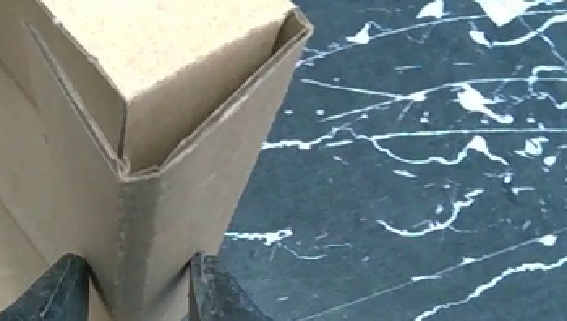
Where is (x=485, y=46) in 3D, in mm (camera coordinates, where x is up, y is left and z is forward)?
(43, -75, 285)

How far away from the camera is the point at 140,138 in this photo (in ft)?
0.32

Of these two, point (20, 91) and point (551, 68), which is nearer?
point (20, 91)

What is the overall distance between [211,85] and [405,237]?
151 mm

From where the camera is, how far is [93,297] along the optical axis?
164 mm

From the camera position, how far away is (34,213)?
0.21m

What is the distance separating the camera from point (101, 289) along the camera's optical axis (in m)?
0.15

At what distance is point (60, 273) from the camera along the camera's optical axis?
0.12m

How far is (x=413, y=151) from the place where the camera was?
0.837ft

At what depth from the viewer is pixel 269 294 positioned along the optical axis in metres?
0.22

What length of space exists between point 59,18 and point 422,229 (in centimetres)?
17.3

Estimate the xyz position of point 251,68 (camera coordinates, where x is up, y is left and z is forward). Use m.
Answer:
(0.014, 0.005, 0.106)

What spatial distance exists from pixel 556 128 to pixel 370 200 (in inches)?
3.14

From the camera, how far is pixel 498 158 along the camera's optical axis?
262 mm

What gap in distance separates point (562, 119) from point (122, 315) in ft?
0.63

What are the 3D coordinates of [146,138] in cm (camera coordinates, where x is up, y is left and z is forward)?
(0.3, 2.0, 9.9)

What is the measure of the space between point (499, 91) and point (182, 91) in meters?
0.20

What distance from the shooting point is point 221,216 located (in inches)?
5.75
